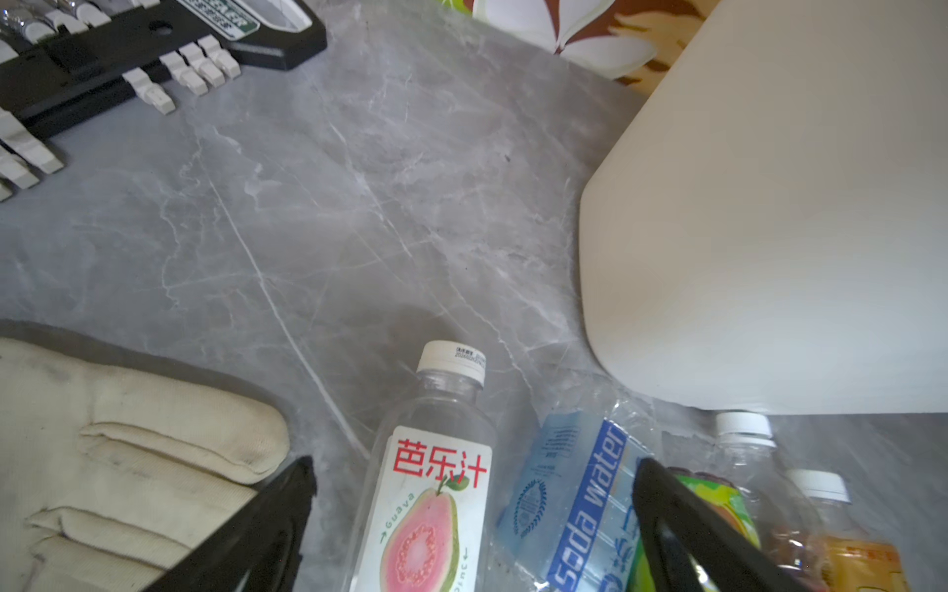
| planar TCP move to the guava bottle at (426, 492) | 2.1 cm left, 5.9 cm down |
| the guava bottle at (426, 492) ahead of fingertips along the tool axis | 3.6 cm |
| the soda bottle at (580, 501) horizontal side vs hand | right |
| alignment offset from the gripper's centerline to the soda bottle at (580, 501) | 5.3 cm right, 7.0 cm down |
